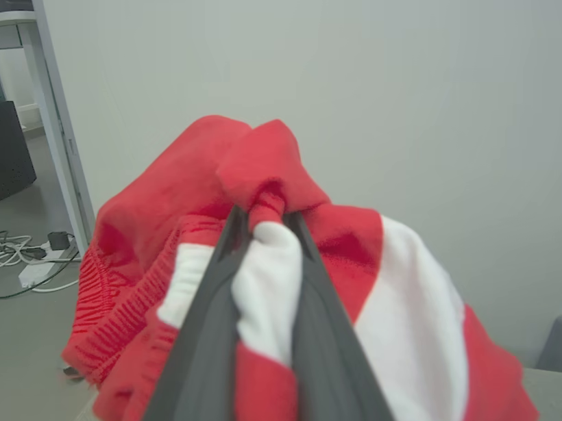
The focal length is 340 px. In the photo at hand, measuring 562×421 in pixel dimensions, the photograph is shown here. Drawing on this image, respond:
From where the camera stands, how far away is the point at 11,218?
1373 mm

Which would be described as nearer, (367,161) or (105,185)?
(367,161)

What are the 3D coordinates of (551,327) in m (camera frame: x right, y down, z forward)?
(0.482, 0.209, 0.605)

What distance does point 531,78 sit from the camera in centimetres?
44.2

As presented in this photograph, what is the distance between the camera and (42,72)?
762 mm

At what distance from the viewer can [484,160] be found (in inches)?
19.91

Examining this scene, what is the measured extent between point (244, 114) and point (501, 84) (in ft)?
1.270

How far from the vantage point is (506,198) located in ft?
1.717

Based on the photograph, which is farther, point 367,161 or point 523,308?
point 523,308

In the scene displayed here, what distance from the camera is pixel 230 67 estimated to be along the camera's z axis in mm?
538

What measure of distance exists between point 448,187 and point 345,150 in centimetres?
17.3

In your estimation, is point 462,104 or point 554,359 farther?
point 554,359

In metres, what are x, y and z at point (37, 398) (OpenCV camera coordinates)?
(-0.530, 0.411, 0.721)

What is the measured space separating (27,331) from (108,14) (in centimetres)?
83.3

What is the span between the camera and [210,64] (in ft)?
1.784

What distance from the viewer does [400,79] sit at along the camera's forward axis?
484 millimetres

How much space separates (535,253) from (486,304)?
0.417ft
